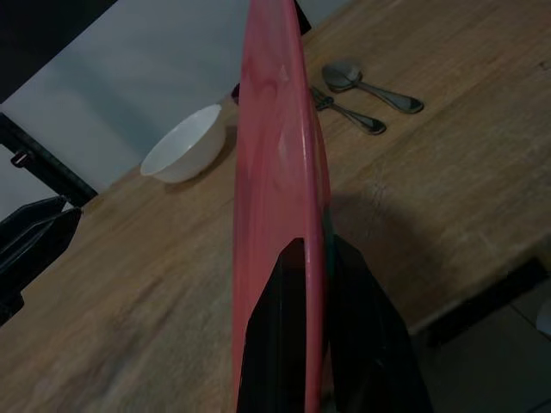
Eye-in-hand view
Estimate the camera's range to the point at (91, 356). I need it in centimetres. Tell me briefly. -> It's roughly 33.1 cm from the lens.
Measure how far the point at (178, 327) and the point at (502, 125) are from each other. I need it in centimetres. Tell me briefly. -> It comes to 28.8 cm.
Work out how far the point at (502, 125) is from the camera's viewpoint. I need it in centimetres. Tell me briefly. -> I'd say 23.3 cm.
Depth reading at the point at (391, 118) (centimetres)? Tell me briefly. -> That's 31.0 cm.
